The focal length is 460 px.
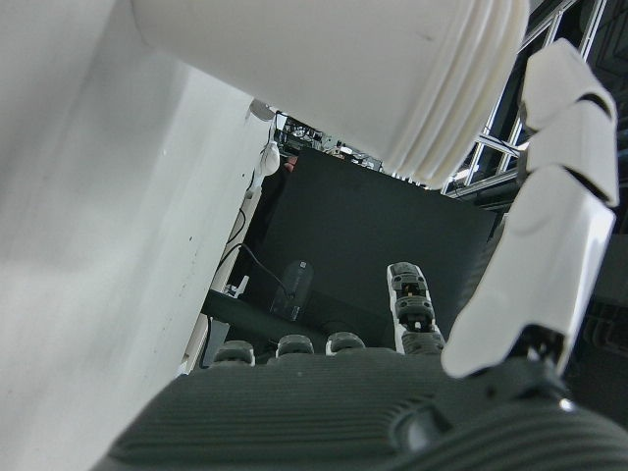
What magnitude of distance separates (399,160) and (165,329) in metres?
0.283

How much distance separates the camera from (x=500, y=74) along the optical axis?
0.138 meters

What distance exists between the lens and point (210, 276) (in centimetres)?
48.8

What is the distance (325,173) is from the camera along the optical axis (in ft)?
2.312

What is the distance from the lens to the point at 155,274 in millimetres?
296

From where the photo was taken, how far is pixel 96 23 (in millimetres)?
142

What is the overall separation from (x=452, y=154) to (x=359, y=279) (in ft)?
1.736

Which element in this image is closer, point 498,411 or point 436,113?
point 498,411

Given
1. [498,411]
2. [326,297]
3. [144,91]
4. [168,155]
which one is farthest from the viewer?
[326,297]

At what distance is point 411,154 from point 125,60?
11.0cm

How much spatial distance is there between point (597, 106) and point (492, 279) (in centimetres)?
4.1

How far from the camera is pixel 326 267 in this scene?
0.686m

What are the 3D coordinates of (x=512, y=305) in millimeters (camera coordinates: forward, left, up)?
(77, -33, -11)

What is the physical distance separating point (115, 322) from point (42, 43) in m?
0.170

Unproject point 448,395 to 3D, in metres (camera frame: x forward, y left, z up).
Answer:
(0.077, -0.023, -0.027)

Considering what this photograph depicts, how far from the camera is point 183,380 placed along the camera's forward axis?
0.087 metres

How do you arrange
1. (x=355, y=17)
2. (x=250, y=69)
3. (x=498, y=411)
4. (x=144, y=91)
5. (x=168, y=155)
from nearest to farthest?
(x=498, y=411) → (x=355, y=17) → (x=250, y=69) → (x=144, y=91) → (x=168, y=155)

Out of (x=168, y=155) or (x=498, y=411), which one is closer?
(x=498, y=411)

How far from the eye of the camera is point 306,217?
2.288 ft

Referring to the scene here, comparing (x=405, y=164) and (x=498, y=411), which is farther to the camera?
(x=405, y=164)

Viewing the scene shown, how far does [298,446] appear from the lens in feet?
0.233

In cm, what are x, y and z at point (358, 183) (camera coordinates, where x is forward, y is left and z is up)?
(69.7, -6.6, 8.4)

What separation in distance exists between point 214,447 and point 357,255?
2.024 ft
